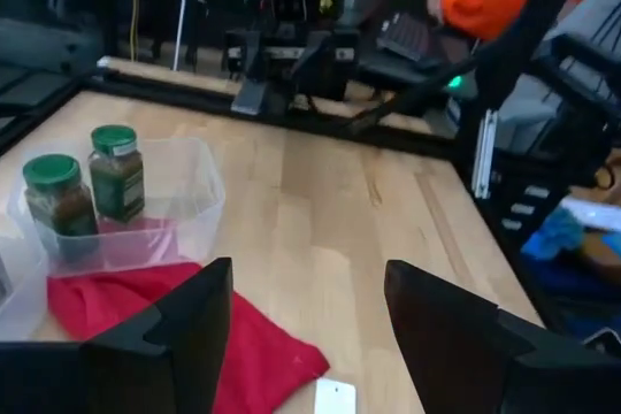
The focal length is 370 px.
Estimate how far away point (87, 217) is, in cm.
36.3
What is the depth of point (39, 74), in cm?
272.1
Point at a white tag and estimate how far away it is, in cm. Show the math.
Pixel: (335, 392)
Edges: (315, 396), (355, 396)
Size in the image = 355 - 315 = 40 px
Actual size ≈ 3.6 cm
Depth = focal length · actual size / size in the image = 370 · 3.6 / 40 = 33.3 cm
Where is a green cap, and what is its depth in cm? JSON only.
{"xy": [51, 171], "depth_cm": 32.7}
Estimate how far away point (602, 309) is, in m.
1.029
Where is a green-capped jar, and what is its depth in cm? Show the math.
Pixel: (115, 160)
Edges: (114, 125), (118, 220)
Size in the image = √((118 - 114)² + (220 - 125)²) = 95 px
Actual size ≈ 10.6 cm
Depth = focal length · actual size / size in the image = 370 · 10.6 / 95 = 41.3 cm
